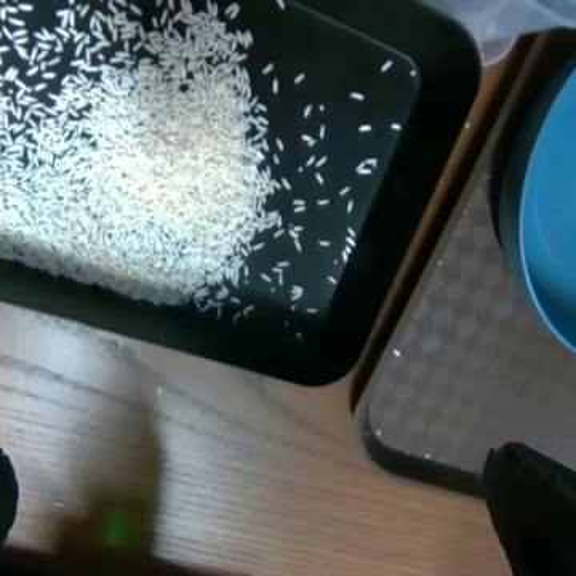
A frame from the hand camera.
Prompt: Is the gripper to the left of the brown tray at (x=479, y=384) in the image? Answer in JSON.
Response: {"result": true}

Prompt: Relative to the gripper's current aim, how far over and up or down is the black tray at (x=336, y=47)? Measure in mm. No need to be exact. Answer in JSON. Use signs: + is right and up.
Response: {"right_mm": 45, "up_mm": 67}

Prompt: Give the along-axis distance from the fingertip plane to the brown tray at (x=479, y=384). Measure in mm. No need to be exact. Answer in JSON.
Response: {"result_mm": 204}

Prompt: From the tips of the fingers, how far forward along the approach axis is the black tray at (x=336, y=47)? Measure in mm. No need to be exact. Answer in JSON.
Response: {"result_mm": 218}

